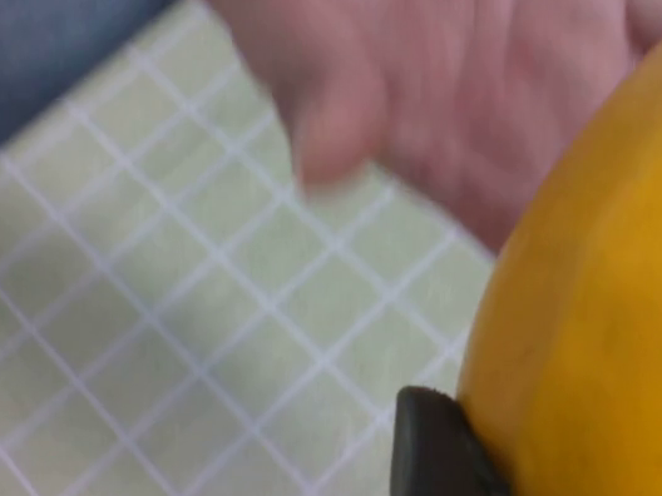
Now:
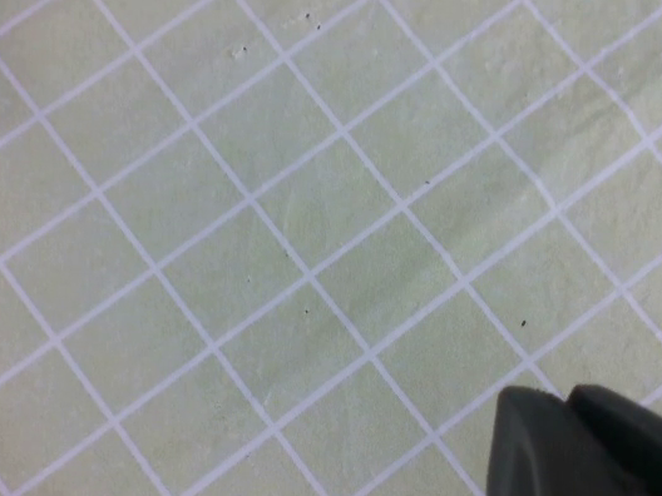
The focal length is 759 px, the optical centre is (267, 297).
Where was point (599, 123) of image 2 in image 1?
out of view
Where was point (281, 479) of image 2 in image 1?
out of view
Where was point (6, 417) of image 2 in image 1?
out of view
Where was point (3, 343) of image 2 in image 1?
out of view
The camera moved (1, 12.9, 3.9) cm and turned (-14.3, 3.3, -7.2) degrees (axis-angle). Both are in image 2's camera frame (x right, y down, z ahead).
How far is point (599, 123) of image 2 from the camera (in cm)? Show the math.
Match in image 1: out of view, so can't triangulate
Depth ≈ 32.2 cm
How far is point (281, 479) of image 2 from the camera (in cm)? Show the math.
Match in image 1: out of view, so can't triangulate
Depth ≈ 30.1 cm
